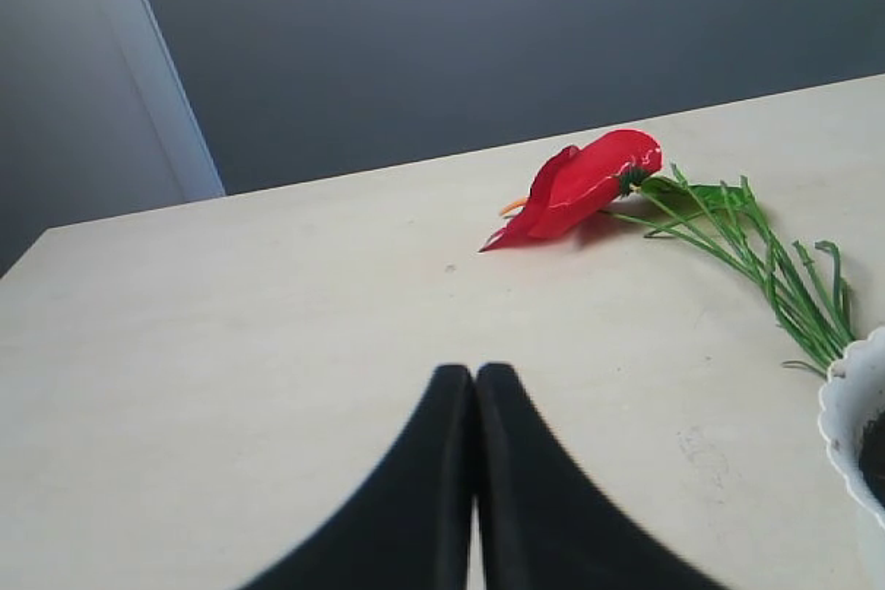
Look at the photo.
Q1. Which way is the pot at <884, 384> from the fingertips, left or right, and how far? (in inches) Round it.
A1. 7 to the right

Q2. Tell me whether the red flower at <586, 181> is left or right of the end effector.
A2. right

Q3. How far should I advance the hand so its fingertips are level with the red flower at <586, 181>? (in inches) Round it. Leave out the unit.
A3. 16

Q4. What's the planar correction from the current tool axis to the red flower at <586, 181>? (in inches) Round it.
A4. 4 to the right, 3 down

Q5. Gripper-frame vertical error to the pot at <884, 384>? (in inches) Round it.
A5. 4 down

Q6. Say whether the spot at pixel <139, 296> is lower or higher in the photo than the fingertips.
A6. higher

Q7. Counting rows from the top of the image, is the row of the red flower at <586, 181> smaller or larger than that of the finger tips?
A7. smaller

